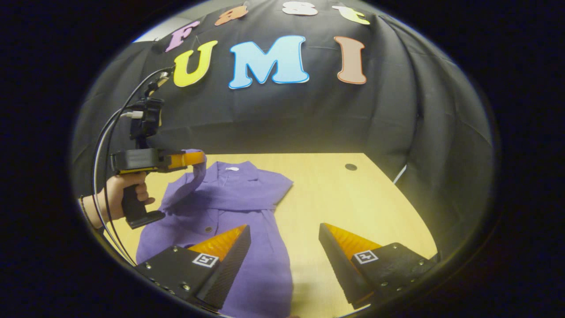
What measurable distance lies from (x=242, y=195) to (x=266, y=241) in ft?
0.595

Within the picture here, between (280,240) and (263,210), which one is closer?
(280,240)

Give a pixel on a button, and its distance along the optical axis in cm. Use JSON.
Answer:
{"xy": [206, 229], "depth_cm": 26.2}

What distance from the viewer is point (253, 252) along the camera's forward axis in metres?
0.224

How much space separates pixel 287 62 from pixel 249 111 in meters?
0.296

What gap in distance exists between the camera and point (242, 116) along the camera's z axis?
586 millimetres

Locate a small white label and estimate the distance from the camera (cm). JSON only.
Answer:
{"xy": [231, 168], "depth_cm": 51.6}

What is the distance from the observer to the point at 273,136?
2.063 ft

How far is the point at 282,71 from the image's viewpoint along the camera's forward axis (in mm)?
462

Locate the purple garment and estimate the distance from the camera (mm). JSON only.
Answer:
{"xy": [234, 208], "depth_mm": 339}

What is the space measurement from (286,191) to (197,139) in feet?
1.940

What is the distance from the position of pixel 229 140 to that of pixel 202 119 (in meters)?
0.198

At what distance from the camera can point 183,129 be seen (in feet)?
2.055

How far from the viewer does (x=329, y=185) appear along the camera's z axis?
0.432 meters

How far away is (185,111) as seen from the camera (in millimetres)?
574

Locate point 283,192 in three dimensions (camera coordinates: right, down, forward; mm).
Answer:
(0, 94, 384)

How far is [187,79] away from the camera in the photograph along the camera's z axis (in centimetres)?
48.7

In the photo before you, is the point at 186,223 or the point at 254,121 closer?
the point at 186,223

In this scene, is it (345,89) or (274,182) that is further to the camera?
(345,89)

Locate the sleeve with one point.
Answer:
(185, 187)

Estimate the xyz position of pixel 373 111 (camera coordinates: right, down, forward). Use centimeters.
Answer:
(42.5, -27.2, 52.8)

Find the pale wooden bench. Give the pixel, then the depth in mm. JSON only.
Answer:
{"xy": [353, 208], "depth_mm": 334}
